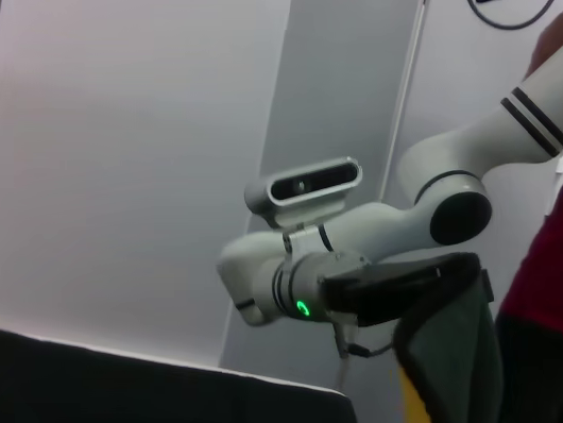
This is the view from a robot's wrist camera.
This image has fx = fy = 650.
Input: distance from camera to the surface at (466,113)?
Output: 144.3 centimeters
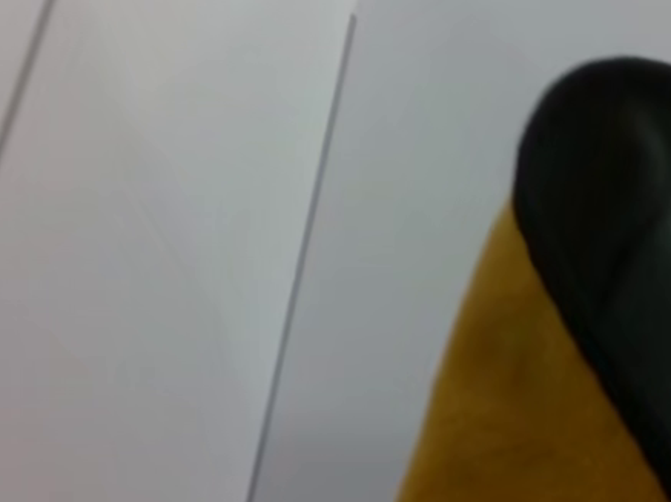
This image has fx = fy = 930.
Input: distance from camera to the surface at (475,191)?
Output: 82.6 centimeters
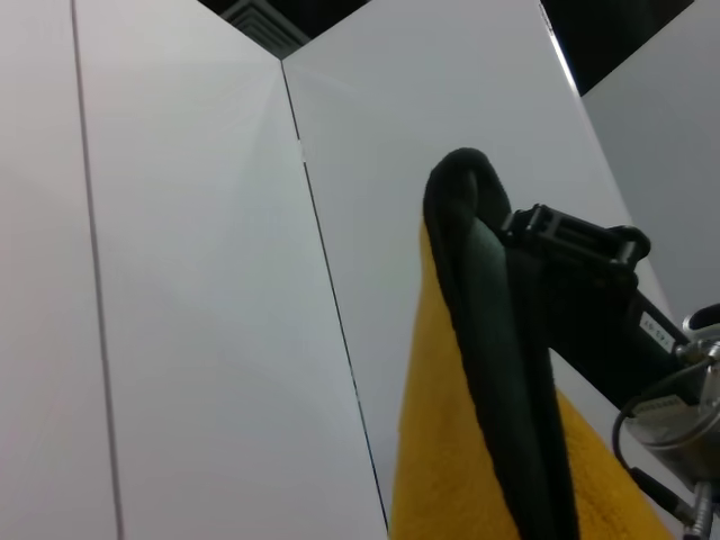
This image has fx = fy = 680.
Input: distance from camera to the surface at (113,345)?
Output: 58.6 centimeters
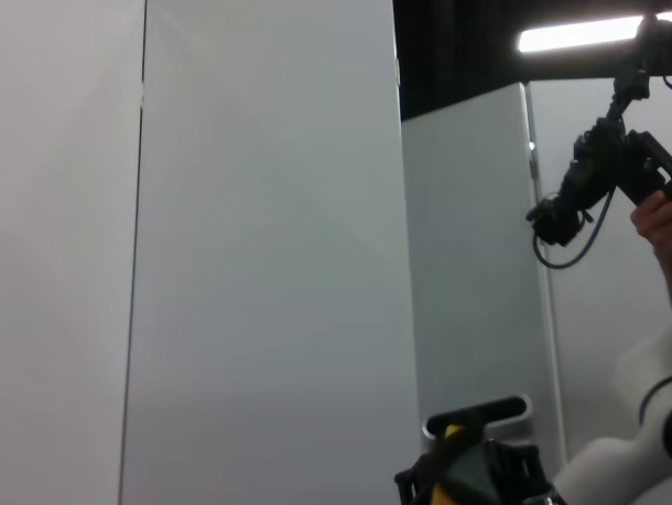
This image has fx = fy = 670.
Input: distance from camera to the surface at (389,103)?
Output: 93.3 centimeters
